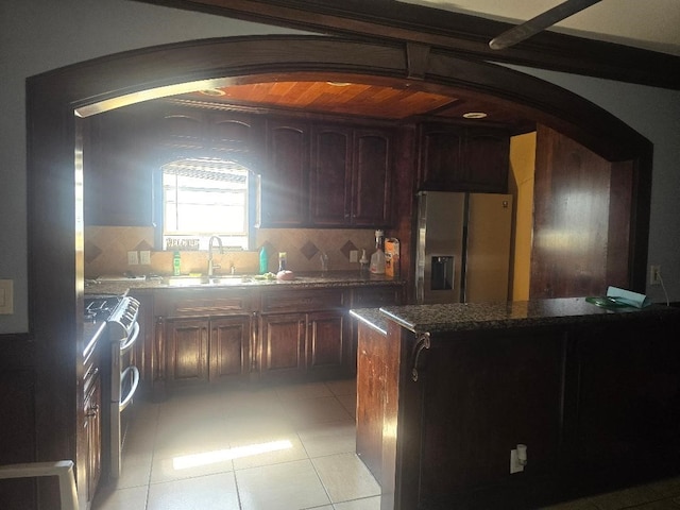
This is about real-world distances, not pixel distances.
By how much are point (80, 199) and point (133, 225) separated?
7.06 feet

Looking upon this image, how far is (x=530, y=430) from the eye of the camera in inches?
89.4

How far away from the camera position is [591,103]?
2422 mm

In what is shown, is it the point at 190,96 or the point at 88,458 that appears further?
the point at 190,96

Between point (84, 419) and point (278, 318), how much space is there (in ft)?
6.69

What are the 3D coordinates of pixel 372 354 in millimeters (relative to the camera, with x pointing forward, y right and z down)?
(2436, 174, 535)

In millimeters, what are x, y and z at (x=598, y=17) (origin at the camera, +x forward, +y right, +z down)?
(2029, 1160, -1065)

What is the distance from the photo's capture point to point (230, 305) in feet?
12.0

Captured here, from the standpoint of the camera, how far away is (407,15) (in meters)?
1.90

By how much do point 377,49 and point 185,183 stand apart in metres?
2.63

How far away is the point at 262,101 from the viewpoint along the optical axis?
3734mm

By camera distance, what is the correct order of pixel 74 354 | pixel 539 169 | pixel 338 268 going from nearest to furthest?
pixel 74 354, pixel 539 169, pixel 338 268

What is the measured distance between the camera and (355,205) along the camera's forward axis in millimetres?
4340

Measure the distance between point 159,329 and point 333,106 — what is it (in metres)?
2.30

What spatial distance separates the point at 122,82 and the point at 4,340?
3.17ft

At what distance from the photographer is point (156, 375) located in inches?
137

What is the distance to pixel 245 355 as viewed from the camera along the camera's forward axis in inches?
147

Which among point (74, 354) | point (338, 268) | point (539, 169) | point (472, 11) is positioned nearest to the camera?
point (74, 354)

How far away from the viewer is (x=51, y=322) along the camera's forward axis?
156 centimetres

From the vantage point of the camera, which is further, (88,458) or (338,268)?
(338,268)

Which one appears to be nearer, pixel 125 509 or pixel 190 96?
pixel 125 509

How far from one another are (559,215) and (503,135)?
1.76m

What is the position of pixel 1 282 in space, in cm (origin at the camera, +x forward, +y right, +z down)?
(151, -113, 9)
